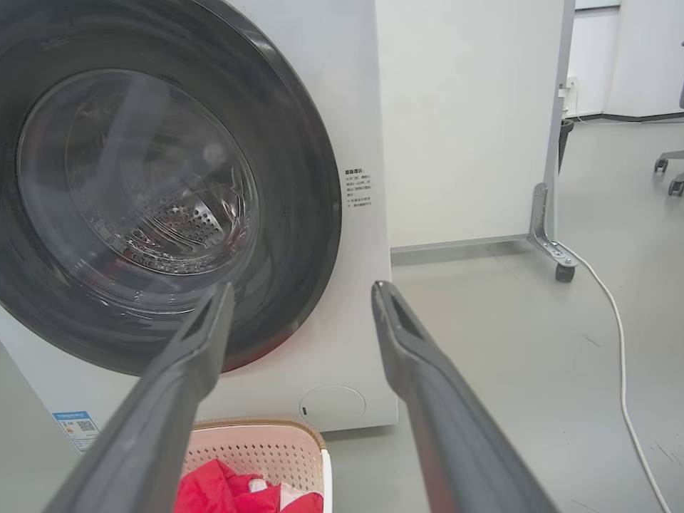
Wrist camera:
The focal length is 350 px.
distance camera pixel (301, 428)
(in cm) Answer in a sentence. The camera is separated from pixel (301, 428) by 46.2 cm.
How big is the depth gap between pixel (578, 329) and pixel (239, 90), in cm? Answer in a sentence. Subtracting the depth of pixel (239, 90) from that of pixel (578, 329) gives 46.1 cm.
How far off is pixel (616, 164) from whoever took this picture, in cm? Answer in a sentence. Pixel (616, 164) has a depth from the camera of 202.2 cm.
How much distance separates the camera from pixel (506, 59), in cm? Answer in a sentence. From where the picture was taken, pixel (506, 59) is about 92.8 cm away.
Distance of pixel (87, 381) from the lens, in cm? Answer in a sentence. The estimated depth of pixel (87, 381) from the camera is 50.3 cm.
Camera-to-pixel (539, 180) range, in cm? Answer in a sentence. From the viewpoint of this photo, pixel (539, 180) is 106.1 cm away.
Determine the distance from pixel (539, 180) to pixel (239, 90). (in cm) Answer in a sentence. The vector from pixel (539, 180) to pixel (239, 90) has a length of 97.1 cm.
How far apart, point to point, are pixel (616, 164) and pixel (87, 381), in cm? Answer in a sentence. Pixel (87, 381) lies at a distance from pixel (616, 164) of about 252.3 cm.
